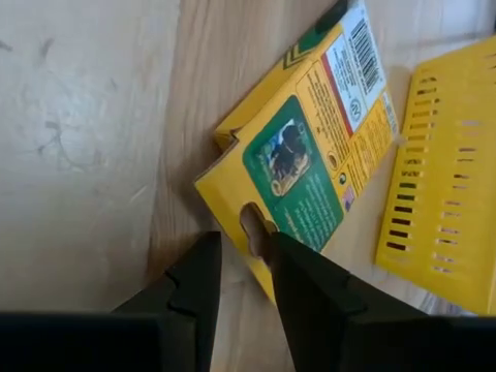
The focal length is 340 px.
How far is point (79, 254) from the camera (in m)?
0.08
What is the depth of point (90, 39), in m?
0.08
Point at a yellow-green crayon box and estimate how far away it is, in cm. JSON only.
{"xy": [298, 164], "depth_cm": 11.9}
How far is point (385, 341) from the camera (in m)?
0.05
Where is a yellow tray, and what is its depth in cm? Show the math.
Position in the image: (460, 205)
Edges: (443, 296), (491, 37)
Apparent size = √((491 - 443)² + (296 - 37)²) = 263 px
True size ≈ 13.1 cm
Depth = focal length × true size / apparent size = 340 × 13.1 / 263 = 16.9 cm
